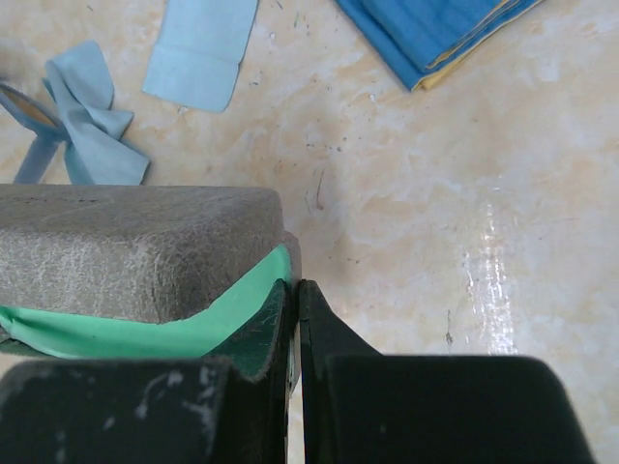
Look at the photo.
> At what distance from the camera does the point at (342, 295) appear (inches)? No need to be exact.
It's 10 in away.
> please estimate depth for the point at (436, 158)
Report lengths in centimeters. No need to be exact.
Looks like 24 cm.
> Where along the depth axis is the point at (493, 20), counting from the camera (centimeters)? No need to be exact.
Estimated at 21 cm.
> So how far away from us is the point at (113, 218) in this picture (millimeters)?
It's 92 mm away.
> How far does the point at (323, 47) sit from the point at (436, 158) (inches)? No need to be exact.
It's about 4 in.
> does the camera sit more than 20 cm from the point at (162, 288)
no
